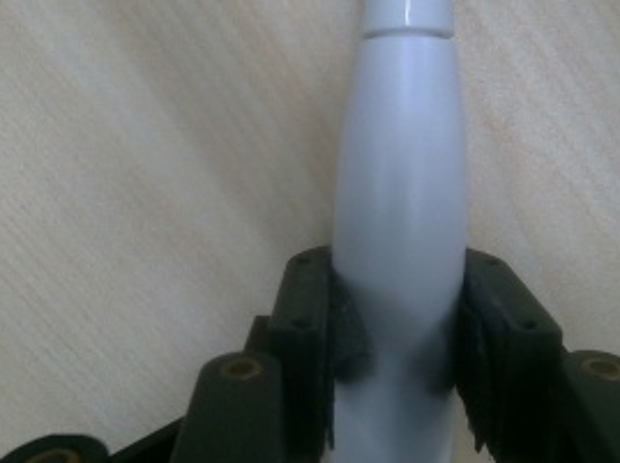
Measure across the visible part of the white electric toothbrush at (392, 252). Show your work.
True span ~ 2.2 cm
Endpoints: (332, 252), (464, 254)
Span in pixels = sqrt((464 - 332)**2 + (254 - 252)**2) = 132 px
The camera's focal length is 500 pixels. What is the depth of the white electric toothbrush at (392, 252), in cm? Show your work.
Distance from the camera = focal length * true span / span in pixels = 500 * 2.2 / 132 = 8.3 cm
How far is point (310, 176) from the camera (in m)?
0.110
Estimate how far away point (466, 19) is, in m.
0.101
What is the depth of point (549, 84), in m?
0.104
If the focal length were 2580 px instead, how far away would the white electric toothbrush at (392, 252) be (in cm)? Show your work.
Distance from the camera = focal length * true span / span in pixels = 2580 * 2.2 / 132 = 43.0 cm
